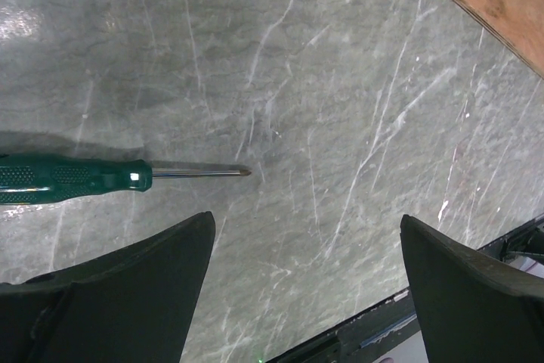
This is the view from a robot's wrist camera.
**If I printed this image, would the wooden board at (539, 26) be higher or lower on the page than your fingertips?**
In the image, the wooden board at (539, 26) appears higher than the fingertips.

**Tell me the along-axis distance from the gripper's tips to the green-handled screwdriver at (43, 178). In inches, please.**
1.0 in ahead.

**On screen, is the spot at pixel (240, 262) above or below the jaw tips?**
The spot at pixel (240, 262) appears below the jaw tips in the picture.

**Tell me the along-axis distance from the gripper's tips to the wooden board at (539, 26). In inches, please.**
12.6 in ahead.

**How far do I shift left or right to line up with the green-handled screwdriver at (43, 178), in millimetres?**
Probably 139 mm left.

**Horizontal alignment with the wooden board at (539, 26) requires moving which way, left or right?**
Right, I think.

